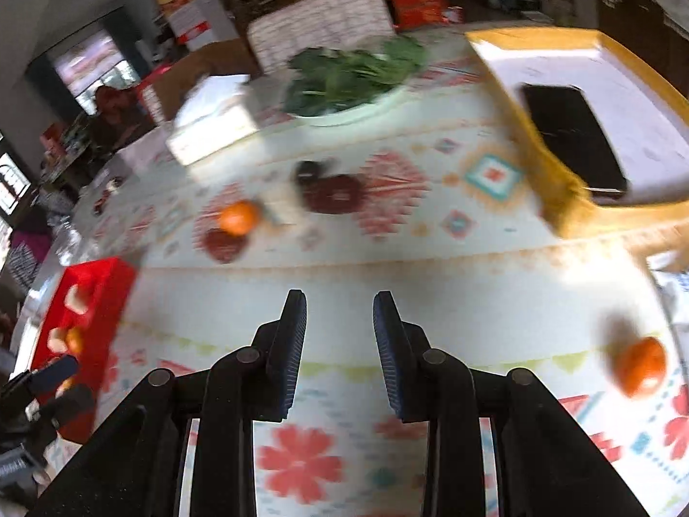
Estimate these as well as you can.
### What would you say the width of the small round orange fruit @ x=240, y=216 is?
It measures about 3.5 cm.

